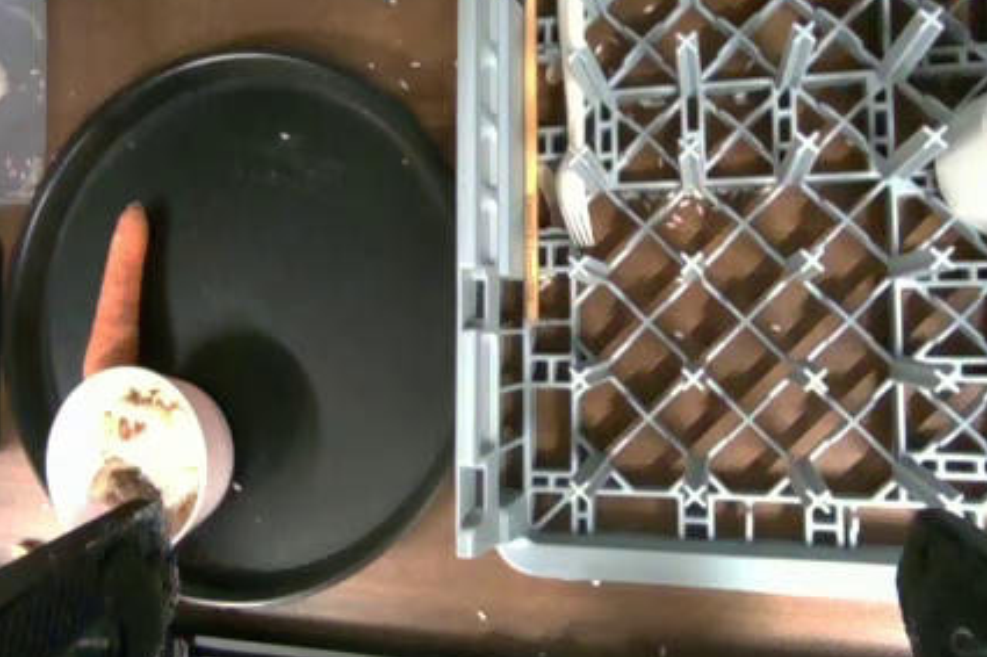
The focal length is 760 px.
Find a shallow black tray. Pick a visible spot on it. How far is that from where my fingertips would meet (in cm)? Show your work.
Where the fingertips would meet: at (523, 546), depth ≈ 9.5 cm
Shallow black tray: at (282, 168), depth ≈ 50.5 cm
Forward = object depth - fingertip depth = 50.5 - 9.5 = 41.0 cm
Right of the fingertips ≈ -16.3 cm
Down from the fingertips ≈ -10.3 cm
Total distance = √(forward² + right² + down²) = √(41.0² + (-16.3)² + (-10.3)²) = 45.3 cm
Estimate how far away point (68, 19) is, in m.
0.564
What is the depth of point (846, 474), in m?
0.403
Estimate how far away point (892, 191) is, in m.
0.398
